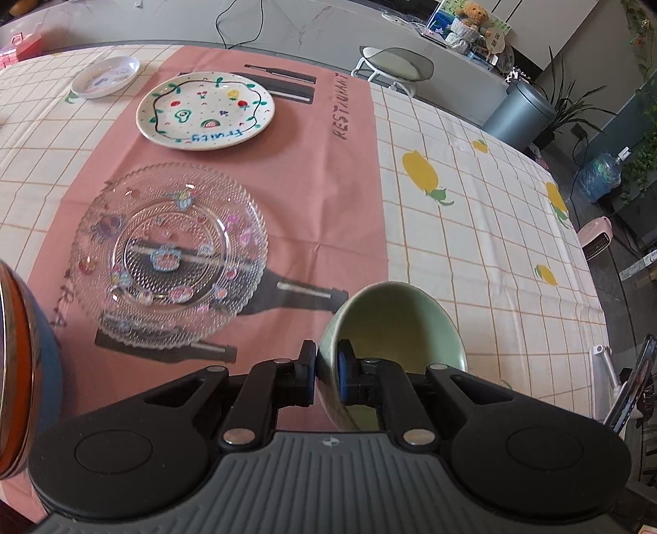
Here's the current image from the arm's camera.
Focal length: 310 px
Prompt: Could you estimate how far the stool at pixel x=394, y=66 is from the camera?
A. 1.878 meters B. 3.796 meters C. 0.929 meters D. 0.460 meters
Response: C

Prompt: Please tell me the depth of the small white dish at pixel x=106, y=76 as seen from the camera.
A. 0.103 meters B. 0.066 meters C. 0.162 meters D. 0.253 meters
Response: D

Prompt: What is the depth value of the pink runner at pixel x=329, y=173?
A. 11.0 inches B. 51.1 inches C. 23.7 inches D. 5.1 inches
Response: A

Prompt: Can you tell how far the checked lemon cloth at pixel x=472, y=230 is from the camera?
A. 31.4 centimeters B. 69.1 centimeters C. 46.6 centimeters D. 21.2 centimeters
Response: A

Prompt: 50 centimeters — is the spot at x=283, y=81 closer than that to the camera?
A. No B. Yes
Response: B

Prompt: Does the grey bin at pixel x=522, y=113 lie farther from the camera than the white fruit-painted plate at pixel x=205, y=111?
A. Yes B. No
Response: A

